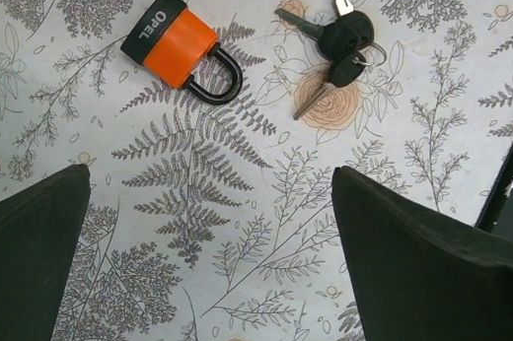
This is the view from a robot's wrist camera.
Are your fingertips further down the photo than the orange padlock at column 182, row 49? yes
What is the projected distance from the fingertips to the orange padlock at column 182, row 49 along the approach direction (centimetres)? 10.9
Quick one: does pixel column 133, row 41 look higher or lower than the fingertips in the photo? higher
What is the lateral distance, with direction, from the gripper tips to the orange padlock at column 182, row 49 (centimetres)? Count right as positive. -1.9
